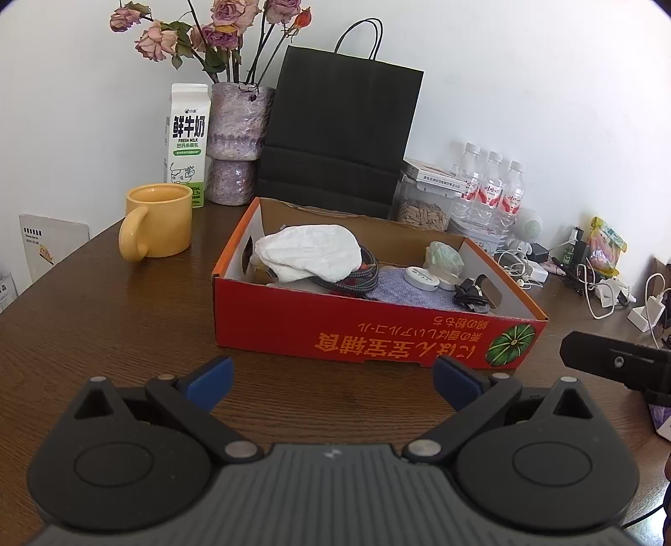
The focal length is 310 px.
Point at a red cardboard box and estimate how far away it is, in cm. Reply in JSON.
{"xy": [255, 317], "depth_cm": 24.1}
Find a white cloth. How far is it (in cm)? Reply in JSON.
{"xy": [327, 253], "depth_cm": 29.2}
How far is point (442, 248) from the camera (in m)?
0.428
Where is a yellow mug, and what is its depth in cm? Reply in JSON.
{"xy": [157, 224], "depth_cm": 34.0}
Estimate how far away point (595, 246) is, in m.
0.665
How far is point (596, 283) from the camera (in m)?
0.626
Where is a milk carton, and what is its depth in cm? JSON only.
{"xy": [189, 99], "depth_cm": 43.6}
